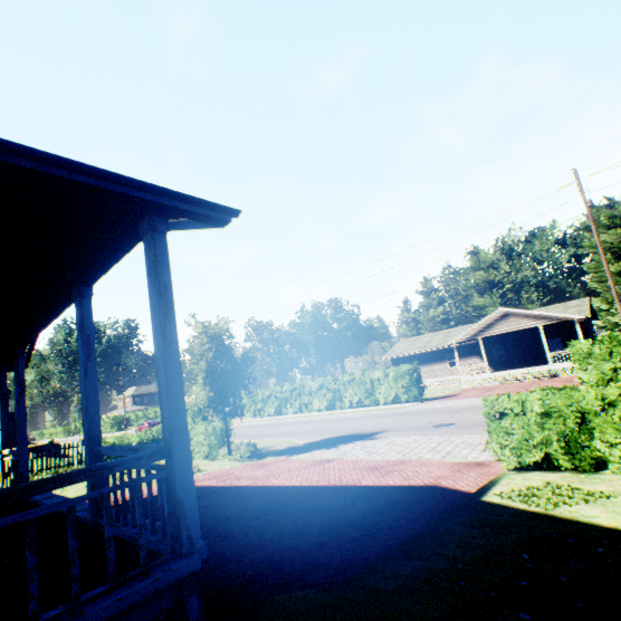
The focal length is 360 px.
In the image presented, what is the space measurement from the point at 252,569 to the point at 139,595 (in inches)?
88.4

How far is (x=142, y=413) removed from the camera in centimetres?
5991

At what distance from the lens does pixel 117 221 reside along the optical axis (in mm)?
3874

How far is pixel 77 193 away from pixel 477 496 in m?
8.38

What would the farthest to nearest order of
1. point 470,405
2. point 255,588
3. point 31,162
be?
point 470,405, point 255,588, point 31,162

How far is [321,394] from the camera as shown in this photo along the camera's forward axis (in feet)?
111

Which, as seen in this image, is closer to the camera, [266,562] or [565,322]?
[266,562]

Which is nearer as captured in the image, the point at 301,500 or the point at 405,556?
the point at 405,556

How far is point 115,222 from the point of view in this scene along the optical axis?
3.89 metres

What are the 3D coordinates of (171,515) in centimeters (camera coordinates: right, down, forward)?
(-132, 194, 328)

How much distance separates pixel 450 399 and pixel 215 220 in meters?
26.8

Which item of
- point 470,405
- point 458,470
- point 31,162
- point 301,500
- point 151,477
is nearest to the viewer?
point 31,162

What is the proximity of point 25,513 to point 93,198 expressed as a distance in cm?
269

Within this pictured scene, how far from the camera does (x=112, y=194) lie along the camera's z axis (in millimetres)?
3183

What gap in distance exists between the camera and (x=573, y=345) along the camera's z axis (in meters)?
21.8

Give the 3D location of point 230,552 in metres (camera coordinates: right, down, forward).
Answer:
(-1.22, 3.67, 5.25)

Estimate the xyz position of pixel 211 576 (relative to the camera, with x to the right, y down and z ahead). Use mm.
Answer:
(-1290, 3471, 4491)

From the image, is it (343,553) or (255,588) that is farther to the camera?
(343,553)

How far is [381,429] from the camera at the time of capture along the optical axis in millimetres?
18194

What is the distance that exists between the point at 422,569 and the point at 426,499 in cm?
258

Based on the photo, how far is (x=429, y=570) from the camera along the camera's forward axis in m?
4.39

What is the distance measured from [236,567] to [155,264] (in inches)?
162

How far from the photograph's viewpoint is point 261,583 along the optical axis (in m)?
4.17
